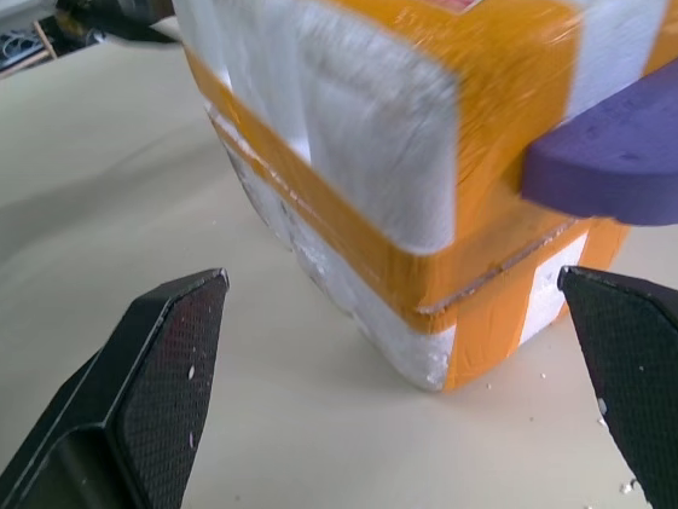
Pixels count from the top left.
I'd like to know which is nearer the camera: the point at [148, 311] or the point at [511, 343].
the point at [148, 311]

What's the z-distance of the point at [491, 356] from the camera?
25.9 cm

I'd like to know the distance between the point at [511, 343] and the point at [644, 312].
19.8 cm

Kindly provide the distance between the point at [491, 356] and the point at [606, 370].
17.7 cm

